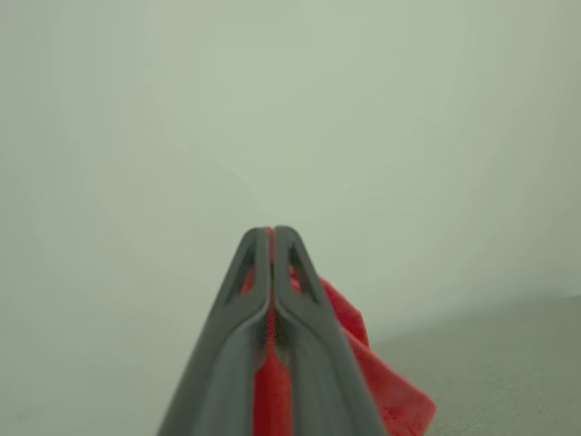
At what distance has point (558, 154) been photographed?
1.054 meters

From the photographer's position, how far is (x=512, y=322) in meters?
0.783

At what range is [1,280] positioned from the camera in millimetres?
518

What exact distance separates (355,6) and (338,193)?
0.291 metres

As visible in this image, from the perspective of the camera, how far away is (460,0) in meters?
0.738

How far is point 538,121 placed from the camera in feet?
3.152

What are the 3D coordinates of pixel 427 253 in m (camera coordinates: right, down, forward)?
(0.277, 0.072, 0.902)

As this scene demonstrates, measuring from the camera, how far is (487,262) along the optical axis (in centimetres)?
102.4

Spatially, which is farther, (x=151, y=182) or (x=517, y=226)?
(x=517, y=226)

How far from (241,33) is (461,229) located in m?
0.620

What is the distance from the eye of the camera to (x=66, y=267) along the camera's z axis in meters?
0.557

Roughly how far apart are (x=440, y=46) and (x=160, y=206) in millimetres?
537

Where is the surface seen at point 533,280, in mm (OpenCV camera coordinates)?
(626, 161, 1157)

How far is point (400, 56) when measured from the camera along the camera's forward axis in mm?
715

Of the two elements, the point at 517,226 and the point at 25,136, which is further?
the point at 517,226

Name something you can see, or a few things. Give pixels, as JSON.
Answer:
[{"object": "red clothing", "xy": [386, 397]}]

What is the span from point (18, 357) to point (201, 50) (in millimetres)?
484
